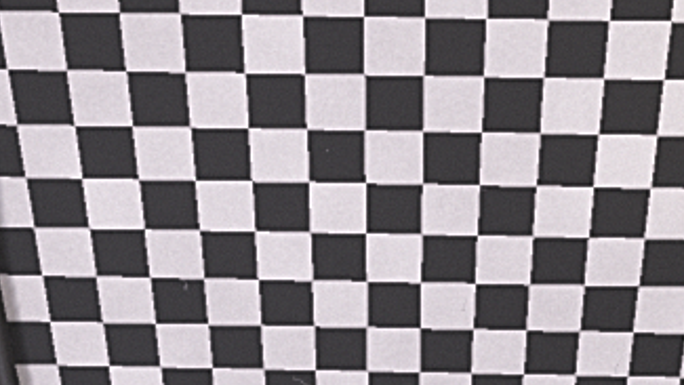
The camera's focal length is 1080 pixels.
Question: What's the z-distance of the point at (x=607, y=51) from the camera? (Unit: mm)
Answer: Close to 193 mm.

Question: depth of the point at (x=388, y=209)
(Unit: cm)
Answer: It's about 21.0 cm away.

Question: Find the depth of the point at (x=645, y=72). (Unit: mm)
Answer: The point at (x=645, y=72) sits about 194 mm away.

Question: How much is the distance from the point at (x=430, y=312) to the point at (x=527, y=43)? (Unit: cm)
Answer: It's about 6.0 cm.

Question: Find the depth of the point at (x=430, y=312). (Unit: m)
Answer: Roughly 0.220 m.

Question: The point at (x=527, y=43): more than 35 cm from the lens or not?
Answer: No

